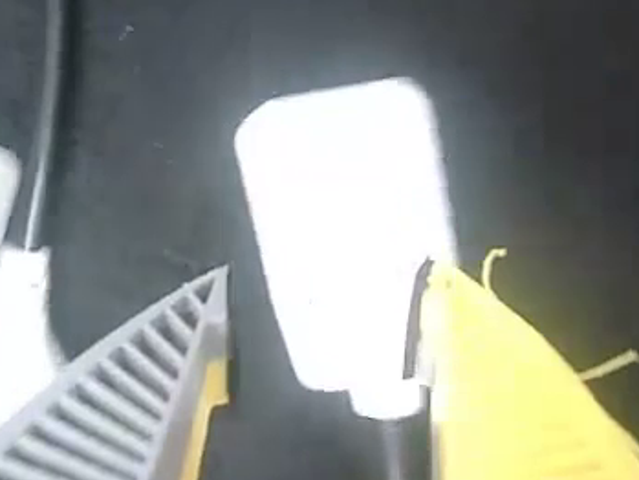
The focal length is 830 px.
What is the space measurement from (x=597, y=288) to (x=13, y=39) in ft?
0.374

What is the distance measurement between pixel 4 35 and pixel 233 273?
0.191 feet

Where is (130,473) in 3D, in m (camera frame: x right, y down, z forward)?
(-0.019, 0.024, 0.087)

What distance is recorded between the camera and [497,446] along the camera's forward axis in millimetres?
90

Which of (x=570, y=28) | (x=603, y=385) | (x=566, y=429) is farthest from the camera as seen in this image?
(x=603, y=385)

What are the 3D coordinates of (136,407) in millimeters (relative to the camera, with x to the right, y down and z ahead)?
(-21, 19, 96)

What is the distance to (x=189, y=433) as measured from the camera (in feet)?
0.331

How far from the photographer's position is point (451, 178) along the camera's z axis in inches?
5.87

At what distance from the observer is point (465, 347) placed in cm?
10.8

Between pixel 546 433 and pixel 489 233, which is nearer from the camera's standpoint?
pixel 546 433

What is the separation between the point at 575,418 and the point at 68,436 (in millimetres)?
54

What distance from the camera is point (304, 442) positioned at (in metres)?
0.166

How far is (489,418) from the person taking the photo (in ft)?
0.309

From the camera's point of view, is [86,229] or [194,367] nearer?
[194,367]

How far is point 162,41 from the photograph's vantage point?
142mm

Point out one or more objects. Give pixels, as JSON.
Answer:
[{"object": "white rectangular outlet block", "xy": [339, 215]}]

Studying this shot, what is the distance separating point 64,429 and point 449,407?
43mm

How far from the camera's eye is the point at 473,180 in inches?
5.88
